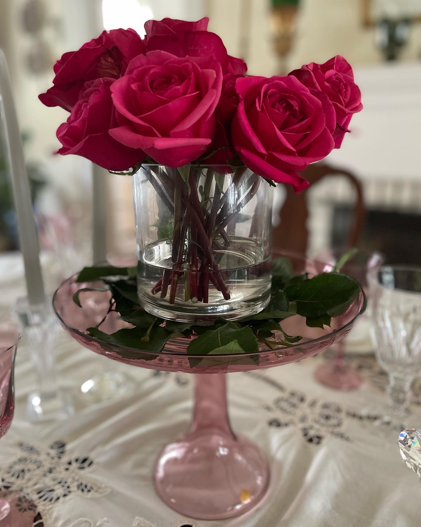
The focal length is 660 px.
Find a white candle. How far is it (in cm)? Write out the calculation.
Position in the image: (98, 214)
Edges: (97, 165), (99, 262)
Apparent size = sqrt((99 - 97)**2 + (262 - 165)**2) = 97 px
True size ~ 11.9 cm
Depth = focal length * true size / apparent size = 660 * 11.9 / 97 = 81.0 cm
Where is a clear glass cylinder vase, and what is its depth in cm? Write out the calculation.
Position in the image: (202, 242)
Edges: (191, 166), (214, 318)
Apparent size = sqrt((214 - 191)**2 + (318 - 166)**2) = 154 px
True size ~ 12.7 cm
Depth = focal length * true size / apparent size = 660 * 12.7 / 154 = 54.4 cm
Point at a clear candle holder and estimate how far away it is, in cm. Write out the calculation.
Position in the image: (42, 363)
Edges: (26, 298), (52, 418)
Apparent size = sqrt((52 - 26)**2 + (418 - 298)**2) = 123 px
True size ~ 13.3 cm
Depth = focal length * true size / apparent size = 660 * 13.3 / 123 = 71.4 cm
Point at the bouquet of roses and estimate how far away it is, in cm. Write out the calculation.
Position in the image: (197, 128)
Edges: (42, 94), (318, 160)
Apparent size = sqrt((318 - 42)**2 + (160 - 94)**2) = 284 px
True size ~ 21.5 cm
Depth = focal length * true size / apparent size = 660 * 21.5 / 284 = 50.0 cm
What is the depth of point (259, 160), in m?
0.491
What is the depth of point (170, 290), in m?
0.552
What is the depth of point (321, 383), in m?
0.778
